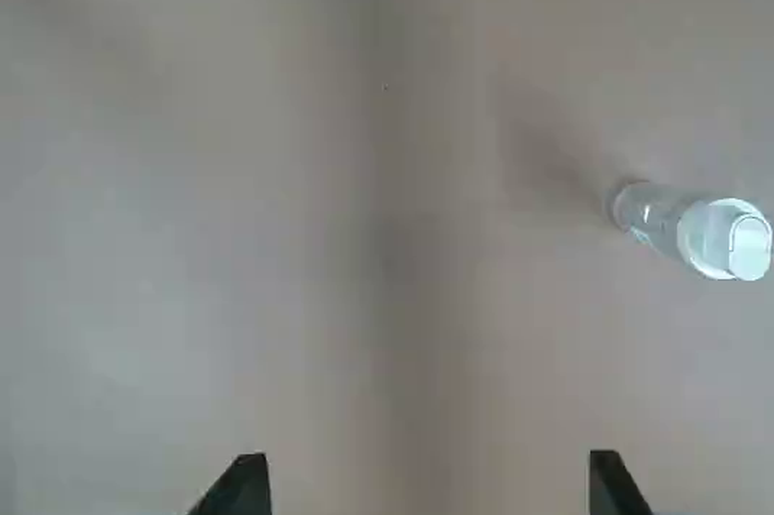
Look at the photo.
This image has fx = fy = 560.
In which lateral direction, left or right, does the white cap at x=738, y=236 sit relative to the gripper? Right
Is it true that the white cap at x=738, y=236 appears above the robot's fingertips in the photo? Yes
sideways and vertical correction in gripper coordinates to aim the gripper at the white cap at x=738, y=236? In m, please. Right: 0.192 m, then up: 0.045 m
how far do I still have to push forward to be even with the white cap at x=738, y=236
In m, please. 0.227 m
